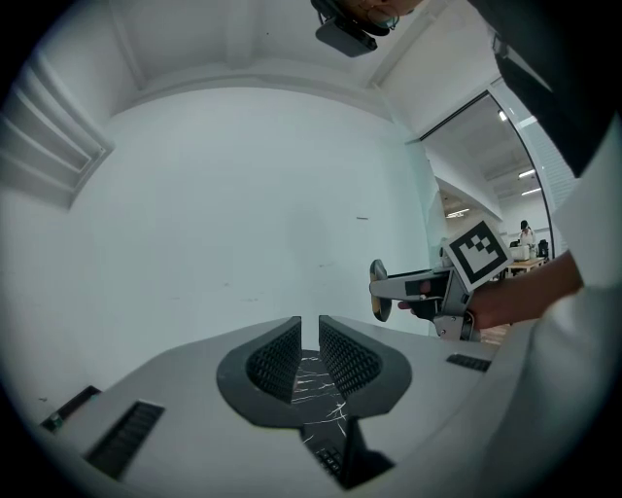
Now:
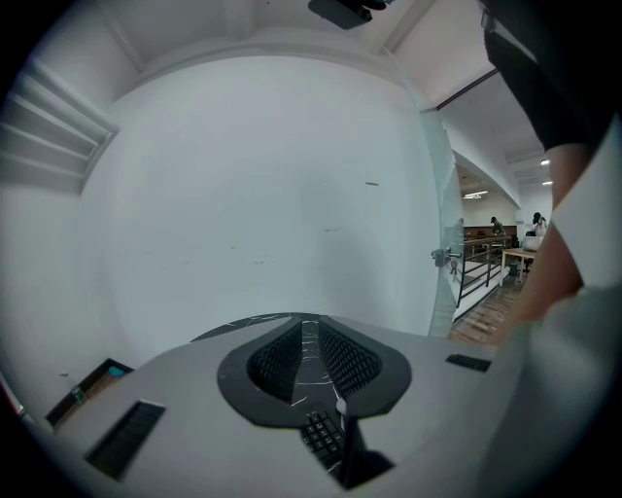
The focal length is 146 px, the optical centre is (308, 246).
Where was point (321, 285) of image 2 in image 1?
[315, 321]
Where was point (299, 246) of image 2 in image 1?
[293, 283]
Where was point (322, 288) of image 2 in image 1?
[316, 323]
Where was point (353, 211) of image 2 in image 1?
[344, 246]
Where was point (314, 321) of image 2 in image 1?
[310, 358]
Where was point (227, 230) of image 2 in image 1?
[220, 266]
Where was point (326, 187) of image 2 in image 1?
[318, 224]
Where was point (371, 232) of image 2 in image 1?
[362, 266]
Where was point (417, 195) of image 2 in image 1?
[404, 226]
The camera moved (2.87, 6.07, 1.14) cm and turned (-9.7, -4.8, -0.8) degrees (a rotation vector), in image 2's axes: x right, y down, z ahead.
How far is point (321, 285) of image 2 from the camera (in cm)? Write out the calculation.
In image 1: (315, 321)
Lens distortion: small
Without the rotation = (315, 321) rotated by (9.7, 4.8, 0.8) degrees = (326, 293)
Parallax in y = 293 − 285 = 8 px, too small to triangulate
Estimated depth ≈ 77.4 cm
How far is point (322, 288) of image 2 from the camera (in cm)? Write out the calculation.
In image 1: (316, 323)
Lens distortion: small
Without the rotation = (316, 323) rotated by (9.7, 4.8, 0.8) degrees = (327, 294)
Parallax in y = 294 − 288 = 6 px, too small to triangulate
Estimated depth ≈ 77.5 cm
